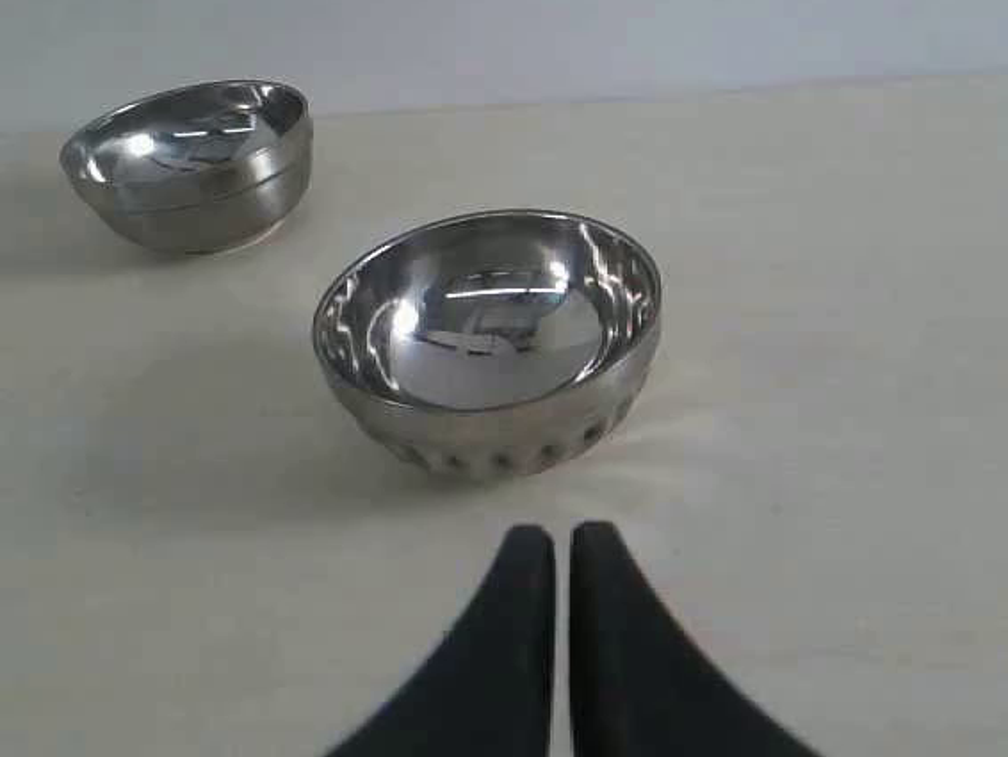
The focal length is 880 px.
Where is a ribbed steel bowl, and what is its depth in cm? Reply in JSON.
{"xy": [485, 341], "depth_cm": 36.4}
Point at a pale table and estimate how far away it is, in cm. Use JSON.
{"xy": [925, 496], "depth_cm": 33.3}
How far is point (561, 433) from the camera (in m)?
0.313
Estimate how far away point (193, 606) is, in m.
0.322
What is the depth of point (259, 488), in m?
0.368
